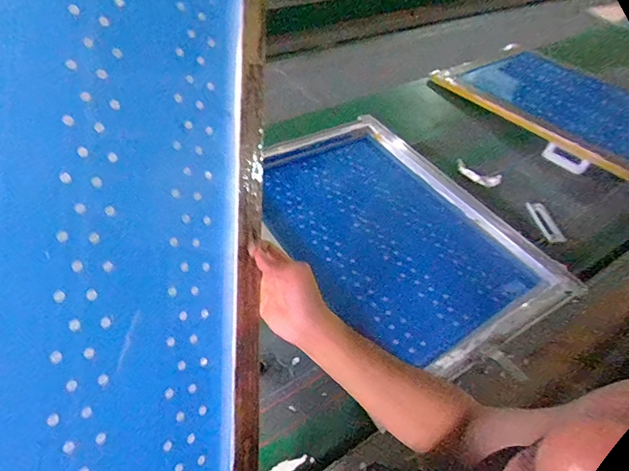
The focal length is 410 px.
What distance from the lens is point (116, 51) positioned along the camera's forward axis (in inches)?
17.48

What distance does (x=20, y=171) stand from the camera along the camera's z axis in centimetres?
37.7

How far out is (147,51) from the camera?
1.536ft

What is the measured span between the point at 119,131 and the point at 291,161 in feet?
2.202

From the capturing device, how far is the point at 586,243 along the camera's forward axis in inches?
36.65

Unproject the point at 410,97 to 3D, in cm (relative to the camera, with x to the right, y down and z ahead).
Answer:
(32.4, -46.6, 139.3)

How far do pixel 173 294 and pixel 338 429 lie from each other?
1.226ft

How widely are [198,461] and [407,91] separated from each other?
1.253m

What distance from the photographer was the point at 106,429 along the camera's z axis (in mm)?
416

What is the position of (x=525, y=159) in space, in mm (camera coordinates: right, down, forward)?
(601, -216, 1175)

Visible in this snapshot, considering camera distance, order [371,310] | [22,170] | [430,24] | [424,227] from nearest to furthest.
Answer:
[22,170] < [371,310] < [424,227] < [430,24]

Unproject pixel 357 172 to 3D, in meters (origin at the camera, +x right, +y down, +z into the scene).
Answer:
(0.114, -0.167, 1.099)

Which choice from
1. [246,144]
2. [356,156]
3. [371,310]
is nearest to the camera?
[246,144]

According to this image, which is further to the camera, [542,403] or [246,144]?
[542,403]

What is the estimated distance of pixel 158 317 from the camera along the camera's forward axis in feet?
1.514

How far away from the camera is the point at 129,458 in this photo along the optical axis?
1.408ft

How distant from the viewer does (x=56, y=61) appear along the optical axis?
405 mm

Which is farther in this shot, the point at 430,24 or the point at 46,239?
the point at 430,24

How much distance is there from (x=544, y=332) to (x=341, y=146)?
0.681 meters

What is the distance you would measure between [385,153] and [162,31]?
0.776 metres

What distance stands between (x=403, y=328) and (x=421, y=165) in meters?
0.473

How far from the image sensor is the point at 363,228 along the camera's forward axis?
95.3 cm

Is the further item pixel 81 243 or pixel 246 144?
pixel 246 144
